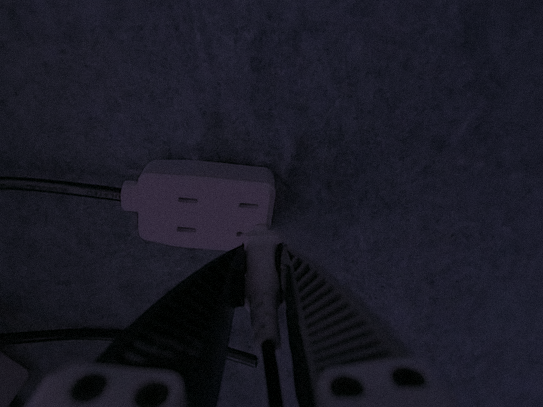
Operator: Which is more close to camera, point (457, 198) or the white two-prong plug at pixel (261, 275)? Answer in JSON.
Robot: {"result": "white two-prong plug at pixel (261, 275)"}
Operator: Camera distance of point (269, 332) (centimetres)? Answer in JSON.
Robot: {"result_cm": 11.1}
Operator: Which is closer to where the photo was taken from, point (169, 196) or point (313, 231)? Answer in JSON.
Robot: {"result": "point (169, 196)"}
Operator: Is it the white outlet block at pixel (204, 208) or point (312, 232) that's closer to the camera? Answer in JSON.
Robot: {"result": "white outlet block at pixel (204, 208)"}
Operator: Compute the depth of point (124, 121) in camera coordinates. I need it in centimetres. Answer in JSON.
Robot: {"result_cm": 15.3}
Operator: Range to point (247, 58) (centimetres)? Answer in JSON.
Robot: {"result_cm": 13.8}
